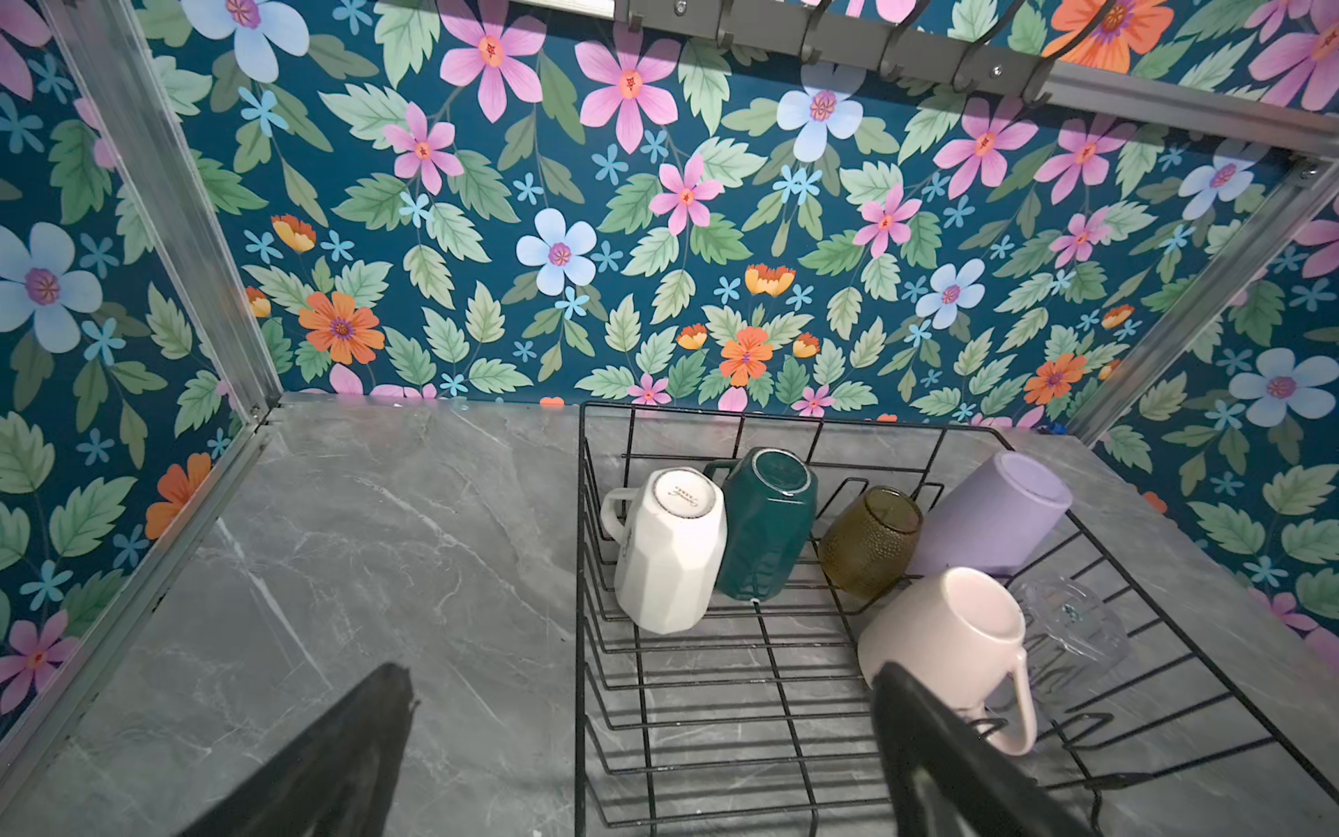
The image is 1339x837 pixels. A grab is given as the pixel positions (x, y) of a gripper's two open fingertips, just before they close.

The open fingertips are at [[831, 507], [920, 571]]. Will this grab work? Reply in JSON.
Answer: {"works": true}

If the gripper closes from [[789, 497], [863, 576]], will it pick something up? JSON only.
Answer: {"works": false, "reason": "misses"}

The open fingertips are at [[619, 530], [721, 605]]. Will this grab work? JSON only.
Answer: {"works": false, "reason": "slips"}

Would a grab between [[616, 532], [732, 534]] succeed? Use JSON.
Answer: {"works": true}

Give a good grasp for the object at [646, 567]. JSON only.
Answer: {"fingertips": [[617, 514], [733, 552]]}

